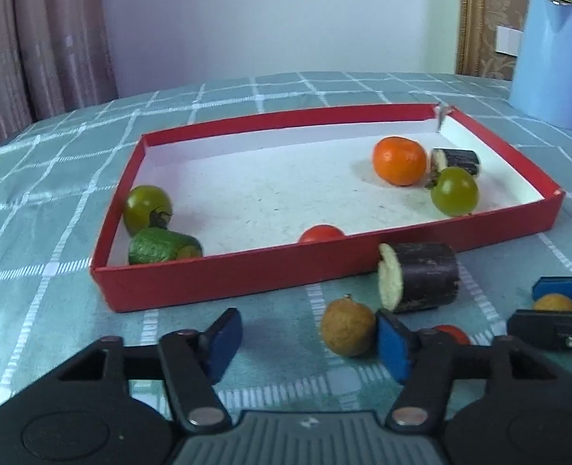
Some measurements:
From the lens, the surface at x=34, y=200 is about 0.289 m away.
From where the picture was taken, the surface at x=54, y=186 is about 0.309 m away.
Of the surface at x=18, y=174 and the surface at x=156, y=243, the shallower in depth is the surface at x=156, y=243.
